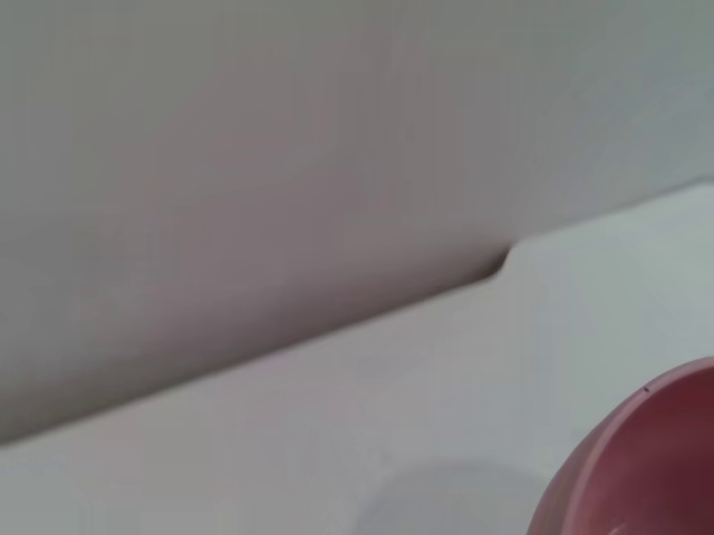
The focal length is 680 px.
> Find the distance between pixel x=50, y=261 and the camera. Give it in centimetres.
Looks like 27.3 cm.
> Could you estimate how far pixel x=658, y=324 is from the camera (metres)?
It's about 0.441 m away.
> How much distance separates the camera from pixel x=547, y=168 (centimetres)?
The camera is 44.4 cm from pixel x=547, y=168.
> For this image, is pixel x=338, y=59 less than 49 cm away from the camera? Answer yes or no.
Yes.
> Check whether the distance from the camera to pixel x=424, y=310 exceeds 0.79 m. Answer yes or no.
No.
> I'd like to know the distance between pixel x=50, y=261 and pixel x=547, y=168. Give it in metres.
About 0.307 m, straight-line.
